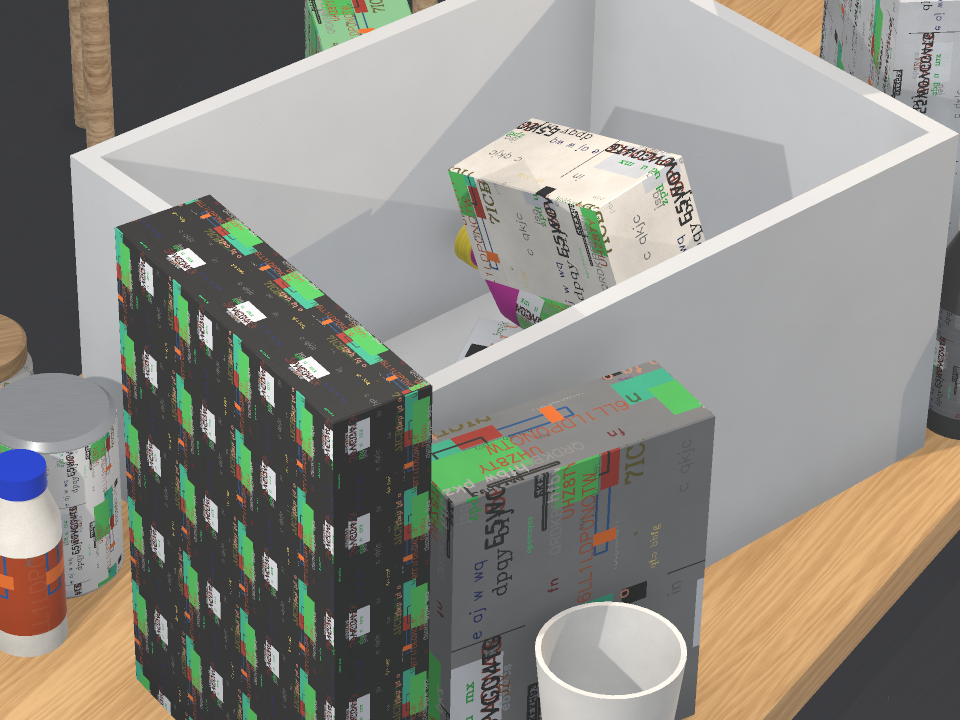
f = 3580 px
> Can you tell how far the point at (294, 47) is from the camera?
Approximately 4.15 m
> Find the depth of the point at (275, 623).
Approximately 1.78 m
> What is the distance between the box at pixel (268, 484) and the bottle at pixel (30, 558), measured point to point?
Approximately 0.25 m
